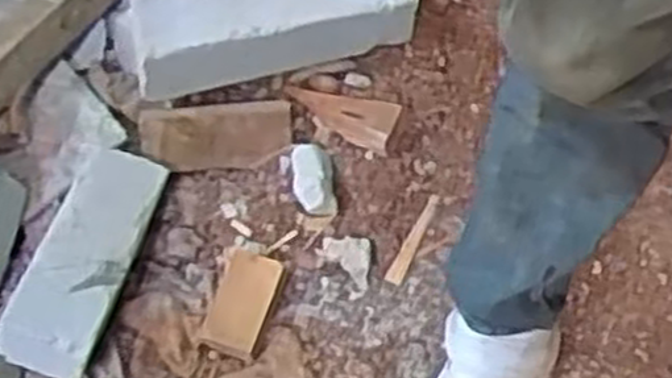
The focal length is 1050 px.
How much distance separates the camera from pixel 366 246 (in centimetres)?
103.8

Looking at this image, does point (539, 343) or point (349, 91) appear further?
point (349, 91)

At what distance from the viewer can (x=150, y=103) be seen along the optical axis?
1070 millimetres

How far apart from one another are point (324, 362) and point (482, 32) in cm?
40.1

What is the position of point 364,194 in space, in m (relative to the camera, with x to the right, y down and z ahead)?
(0.029, 0.006, 1.058)

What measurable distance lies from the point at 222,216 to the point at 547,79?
0.522 meters

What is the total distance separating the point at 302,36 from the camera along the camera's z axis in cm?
107.1

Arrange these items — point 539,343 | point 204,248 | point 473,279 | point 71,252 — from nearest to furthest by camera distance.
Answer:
point 473,279, point 539,343, point 71,252, point 204,248

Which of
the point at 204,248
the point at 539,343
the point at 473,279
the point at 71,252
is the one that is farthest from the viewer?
the point at 204,248

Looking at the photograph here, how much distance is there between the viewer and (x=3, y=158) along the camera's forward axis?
1044mm

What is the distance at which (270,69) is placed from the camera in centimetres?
110.3

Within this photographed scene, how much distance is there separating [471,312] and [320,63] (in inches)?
16.44

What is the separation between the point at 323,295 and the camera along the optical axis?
3.345ft

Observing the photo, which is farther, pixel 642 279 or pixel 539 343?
pixel 642 279

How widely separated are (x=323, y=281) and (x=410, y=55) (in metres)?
0.264

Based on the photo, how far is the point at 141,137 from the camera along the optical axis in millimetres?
1050

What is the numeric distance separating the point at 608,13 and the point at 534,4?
0.139ft

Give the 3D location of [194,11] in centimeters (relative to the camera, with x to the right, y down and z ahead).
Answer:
(-13.4, -16.8, 102.5)

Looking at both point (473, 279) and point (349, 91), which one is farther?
point (349, 91)

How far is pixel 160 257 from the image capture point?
1042mm

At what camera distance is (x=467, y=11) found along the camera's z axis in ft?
3.740

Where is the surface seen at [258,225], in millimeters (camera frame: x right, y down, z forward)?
(-76, 37, 1047)

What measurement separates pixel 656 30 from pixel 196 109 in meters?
0.602
